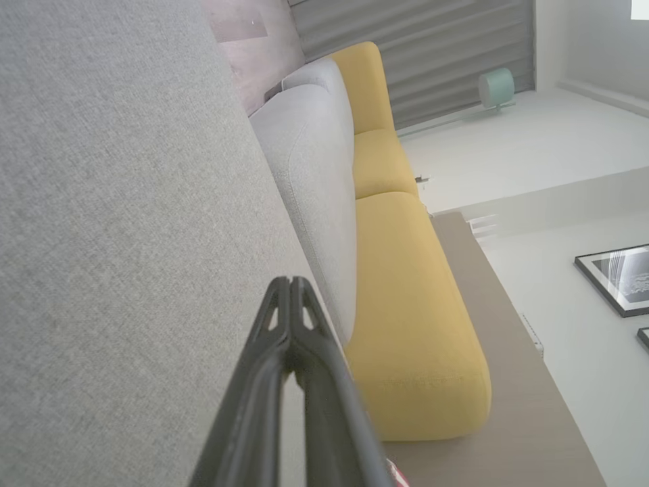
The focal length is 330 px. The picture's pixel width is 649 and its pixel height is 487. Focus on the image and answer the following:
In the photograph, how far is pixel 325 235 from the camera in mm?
761

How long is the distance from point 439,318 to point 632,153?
1950mm

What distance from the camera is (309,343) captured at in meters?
0.074

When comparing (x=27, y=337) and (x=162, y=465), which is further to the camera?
(x=162, y=465)

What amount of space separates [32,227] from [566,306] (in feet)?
6.211

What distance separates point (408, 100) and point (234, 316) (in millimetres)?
3843

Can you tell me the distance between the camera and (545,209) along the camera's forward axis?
202.2 centimetres

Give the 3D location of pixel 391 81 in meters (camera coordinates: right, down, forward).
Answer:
(0.679, -1.658, 3.529)

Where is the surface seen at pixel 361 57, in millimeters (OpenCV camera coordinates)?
(281, -1446, 2663)

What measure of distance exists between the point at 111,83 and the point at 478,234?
2130 millimetres

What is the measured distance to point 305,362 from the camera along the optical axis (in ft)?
0.237

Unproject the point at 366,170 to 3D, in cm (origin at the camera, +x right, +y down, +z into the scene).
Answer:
(24.7, -43.4, 204.4)

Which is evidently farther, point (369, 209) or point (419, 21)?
point (419, 21)

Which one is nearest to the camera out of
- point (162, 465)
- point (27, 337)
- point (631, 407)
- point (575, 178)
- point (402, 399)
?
point (27, 337)

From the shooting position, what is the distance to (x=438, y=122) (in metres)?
3.550

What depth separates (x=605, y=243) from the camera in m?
1.827

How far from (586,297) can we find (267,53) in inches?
82.26

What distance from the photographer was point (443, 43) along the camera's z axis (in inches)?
131.19

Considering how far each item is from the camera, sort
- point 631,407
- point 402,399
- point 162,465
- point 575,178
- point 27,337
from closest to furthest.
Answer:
point 27,337
point 162,465
point 402,399
point 631,407
point 575,178

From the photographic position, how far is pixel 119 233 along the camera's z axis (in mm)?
153

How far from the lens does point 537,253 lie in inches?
74.88

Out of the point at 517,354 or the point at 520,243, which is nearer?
the point at 517,354

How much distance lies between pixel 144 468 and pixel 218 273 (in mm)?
122
